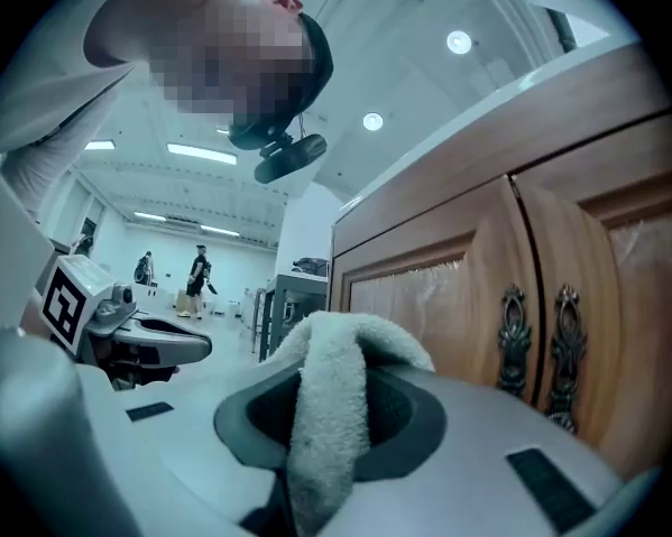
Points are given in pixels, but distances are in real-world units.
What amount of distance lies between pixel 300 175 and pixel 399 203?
3027mm

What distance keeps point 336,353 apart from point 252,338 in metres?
2.517

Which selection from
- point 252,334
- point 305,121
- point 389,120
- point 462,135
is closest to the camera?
point 462,135

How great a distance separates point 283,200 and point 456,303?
3.964 m

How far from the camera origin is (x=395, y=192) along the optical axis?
188mm

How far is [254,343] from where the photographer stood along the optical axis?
2029 millimetres

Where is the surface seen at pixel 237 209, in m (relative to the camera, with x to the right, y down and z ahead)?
(-2.690, -1.637, 4.112)

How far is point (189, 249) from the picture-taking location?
4693 millimetres

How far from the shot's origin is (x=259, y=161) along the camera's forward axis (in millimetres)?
2572

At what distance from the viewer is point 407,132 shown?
13.981ft

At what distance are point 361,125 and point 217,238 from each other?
5900 mm

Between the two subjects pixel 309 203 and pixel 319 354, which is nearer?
pixel 319 354

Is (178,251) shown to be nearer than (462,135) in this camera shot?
No

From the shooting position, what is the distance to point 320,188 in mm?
4378

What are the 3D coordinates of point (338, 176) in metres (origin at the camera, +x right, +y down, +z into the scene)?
(0.103, -3.813, 6.540)

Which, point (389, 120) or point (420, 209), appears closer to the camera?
point (420, 209)

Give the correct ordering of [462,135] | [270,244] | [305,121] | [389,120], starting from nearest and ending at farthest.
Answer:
[462,135], [305,121], [389,120], [270,244]

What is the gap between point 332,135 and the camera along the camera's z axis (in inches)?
74.23

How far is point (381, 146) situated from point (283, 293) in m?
6.102

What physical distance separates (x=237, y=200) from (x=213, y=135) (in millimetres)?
1949

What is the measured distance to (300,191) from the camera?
3034mm

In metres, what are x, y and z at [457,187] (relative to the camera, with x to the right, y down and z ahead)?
(0.102, -0.068, 0.118)

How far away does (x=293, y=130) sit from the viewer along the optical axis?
2.004 meters
